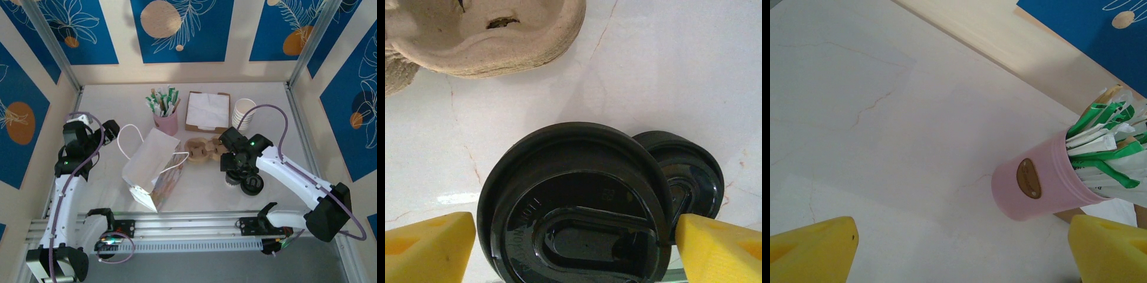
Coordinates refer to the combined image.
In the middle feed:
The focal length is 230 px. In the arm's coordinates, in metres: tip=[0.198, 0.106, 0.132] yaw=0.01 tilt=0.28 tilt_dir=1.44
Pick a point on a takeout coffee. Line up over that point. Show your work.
Takeout coffee: pixel (573, 206)
Going straight down, the gripper lands at: (575, 224)
Offset right in the picture: about -0.001 m
Offset up in the picture: about 0.010 m
Picture right, in the arm's axes = (cos(yaw), sin(yaw)) = (cos(0.01), sin(0.01)) = (1.000, 0.010)
Picture up, in the arm's axes = (-sin(yaw), cos(yaw)) = (-0.010, 1.000)
Move = offset right * picture right + offset up * picture up = -0.001 * (1.000, 0.010) + 0.010 * (-0.010, 1.000) = (-0.001, 0.010) m
Target = tip + move = (0.198, 0.106) + (-0.001, 0.010) = (0.197, 0.116) m
Distance to move = sqrt((-0.001)^2 + 0.010^2) = 0.010 m
Lined up to begin with (within 0.02 m)? 0.010 < 0.02, so yes
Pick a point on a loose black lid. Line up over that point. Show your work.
Loose black lid: pixel (688, 174)
Going straight down, the gripper lands at: (575, 224)
Offset right in the picture: about 0.087 m
Offset up in the picture: about -0.005 m (measured in the arm's xy plane; from this camera angle, the point appears above the landing spot)
Picture right, in the arm's axes = (cos(yaw), sin(yaw)) = (cos(0.01), sin(0.01)) = (1.000, 0.010)
Picture up, in the arm's axes = (-sin(yaw), cos(yaw)) = (-0.010, 1.000)
Move = offset right * picture right + offset up * picture up = 0.087 * (1.000, 0.010) + (-0.005) * (-0.010, 1.000) = (0.087, -0.004) m
Target = tip + move = (0.198, 0.106) + (0.087, -0.004) = (0.285, 0.102) m
Distance to move = sqrt(0.087^2 + (-0.004)^2) = 0.087 m
Lined up to begin with (within 0.02 m)? 0.087 >= 0.02, so no
